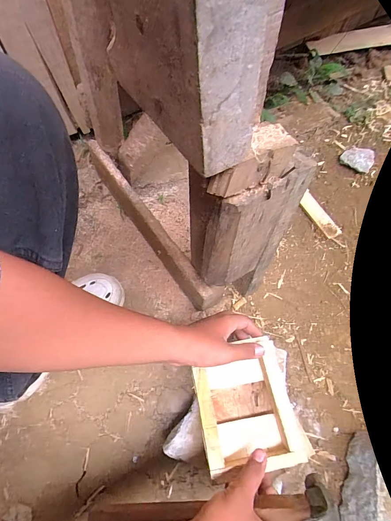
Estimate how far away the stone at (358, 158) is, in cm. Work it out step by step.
Endpoints: (338, 160), (374, 160)
Physical span ~ 9.1 cm
Span in the image = 374 - 338 = 36 px
Focal length ~ 300 px
Distance from the camera = focal length * physical span / span in the image = 300 * 9.1 / 36 = 75.8 cm
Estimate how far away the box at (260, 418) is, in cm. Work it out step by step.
Endpoints: (236, 341), (266, 472)
Physical span ~ 18.5 cm
Span in the image = sqrt((266 - 236)**2 + (472 - 341)**2) = 134 px
Distance from the camera = focal length * physical span / span in the image = 300 * 18.5 / 134 = 41.4 cm
